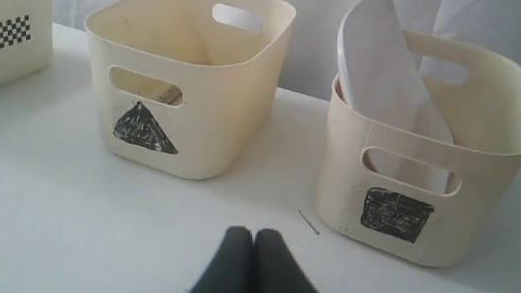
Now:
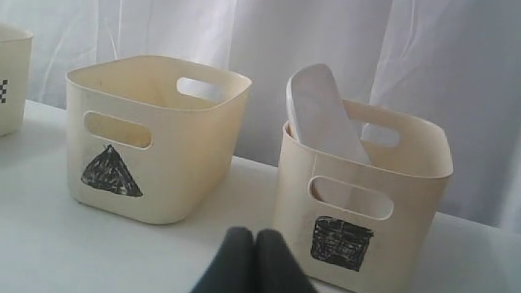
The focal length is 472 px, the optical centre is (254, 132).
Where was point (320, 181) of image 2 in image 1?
[375, 151]
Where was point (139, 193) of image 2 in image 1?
[174, 151]
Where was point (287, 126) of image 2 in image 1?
[337, 83]
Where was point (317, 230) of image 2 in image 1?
[368, 200]
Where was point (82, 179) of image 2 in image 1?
[115, 133]
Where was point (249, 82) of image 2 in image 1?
[294, 12]
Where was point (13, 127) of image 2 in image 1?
[43, 62]
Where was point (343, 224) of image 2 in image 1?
[399, 197]
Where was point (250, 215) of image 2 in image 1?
[297, 165]
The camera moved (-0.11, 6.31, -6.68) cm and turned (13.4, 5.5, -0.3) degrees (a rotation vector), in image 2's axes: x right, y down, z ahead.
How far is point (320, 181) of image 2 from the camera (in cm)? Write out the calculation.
In image 1: (375, 151)
Lens distortion: small
Corrected for the turn = (375, 151) rotated by (-13.4, -5.5, 0.3) degrees = (331, 264)
Disparity in y = 264 - 181 = 83 px
Pixels from centre = 264 - 132 = 132 px
Depth = (focal length * move down - pixels from centre * move ahead) / disparity = (472 * 6.31 - 132 * (-6.68)) / 83 = (2978.32 - (-881.76)) / 83 = 3860.08 / 83 = 46.5 cm
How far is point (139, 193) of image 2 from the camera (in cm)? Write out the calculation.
In image 1: (174, 151)
Lens distortion: small
Corrected for the turn = (174, 151) rotated by (-13.4, -5.5, 0.3) degrees = (122, 266)
Disparity in y = 266 - 193 = 73 px
Pixels from centre = 266 - 132 = 134 px
Depth = (focal length * move down - pixels from centre * move ahead) / disparity = (472 * 6.31 - 134 * (-6.68)) / 73 = (2978.32 - (-895.12)) / 73 = 3873.44 / 73 = 53.1 cm
